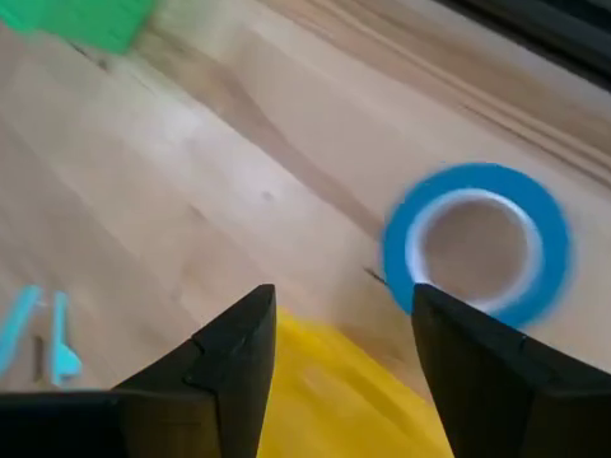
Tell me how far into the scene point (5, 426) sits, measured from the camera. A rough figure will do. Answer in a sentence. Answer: Judging by eye, point (5, 426) is 4 centimeters from the camera.
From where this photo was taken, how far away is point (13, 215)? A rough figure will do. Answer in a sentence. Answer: In camera coordinates, point (13, 215) has a depth of 26 centimeters.
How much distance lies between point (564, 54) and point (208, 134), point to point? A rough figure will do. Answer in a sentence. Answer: The vector from point (564, 54) to point (208, 134) has a length of 16 centimeters.
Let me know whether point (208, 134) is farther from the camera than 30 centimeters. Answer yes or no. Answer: No.
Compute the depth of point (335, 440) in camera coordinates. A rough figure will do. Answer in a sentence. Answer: The range from the camera to point (335, 440) is 18 centimeters.
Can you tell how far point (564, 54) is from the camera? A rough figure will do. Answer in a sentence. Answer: Point (564, 54) is at a depth of 15 centimeters.
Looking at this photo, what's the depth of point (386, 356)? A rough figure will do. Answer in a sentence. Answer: The distance between the lens and point (386, 356) is 17 centimeters.
